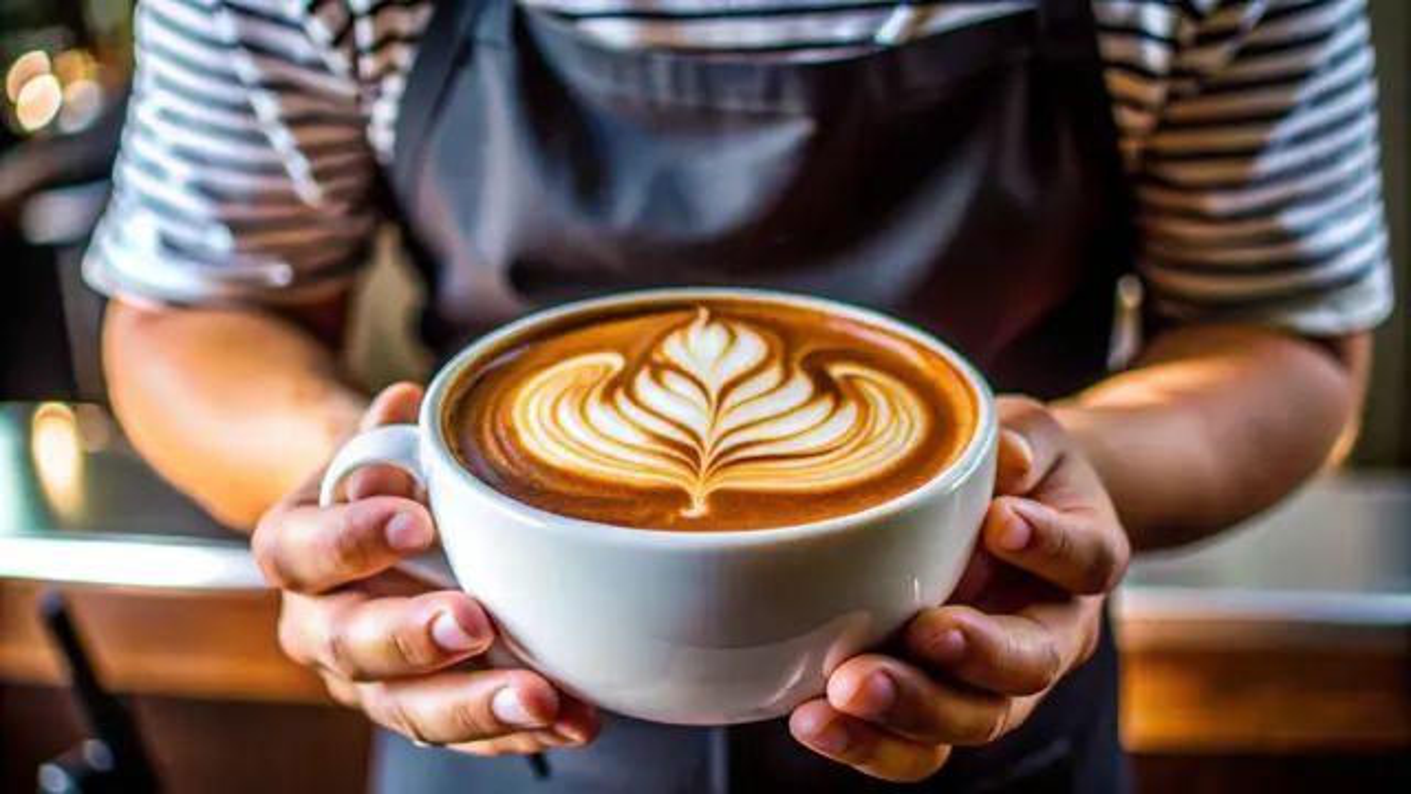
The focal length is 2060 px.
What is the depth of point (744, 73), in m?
0.595
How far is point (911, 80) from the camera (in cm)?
60.2
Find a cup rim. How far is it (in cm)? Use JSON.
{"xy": [706, 539], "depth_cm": 42.1}
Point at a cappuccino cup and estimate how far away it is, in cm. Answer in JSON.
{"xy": [697, 488], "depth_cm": 45.8}
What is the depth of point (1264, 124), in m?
0.601
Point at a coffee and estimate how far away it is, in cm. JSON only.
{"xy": [711, 413], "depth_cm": 49.2}
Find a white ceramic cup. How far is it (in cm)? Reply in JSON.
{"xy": [691, 581], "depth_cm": 42.4}
